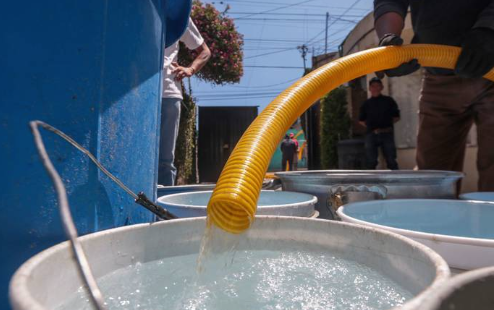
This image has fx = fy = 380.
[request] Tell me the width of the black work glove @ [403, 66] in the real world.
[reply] 12.2 cm
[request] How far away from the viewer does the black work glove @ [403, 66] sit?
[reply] 110.8 cm
